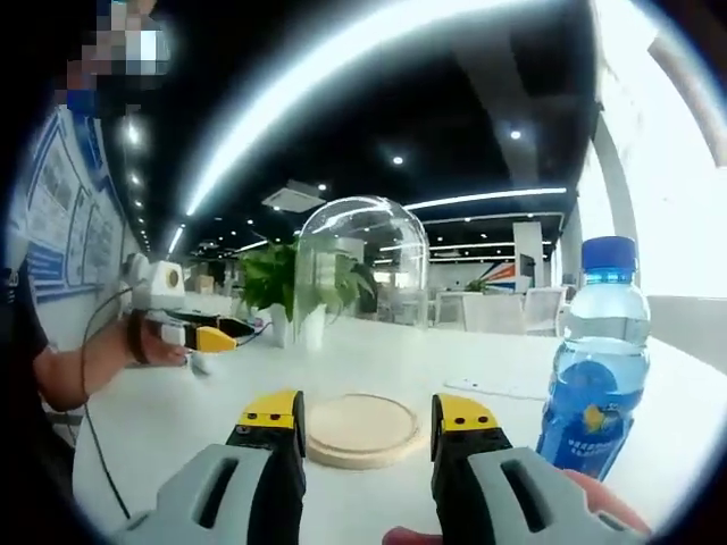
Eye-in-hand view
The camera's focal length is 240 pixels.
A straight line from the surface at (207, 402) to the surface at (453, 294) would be 6.7 feet long.
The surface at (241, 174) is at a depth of 10.5 feet.
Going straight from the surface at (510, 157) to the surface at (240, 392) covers 11.9 feet.
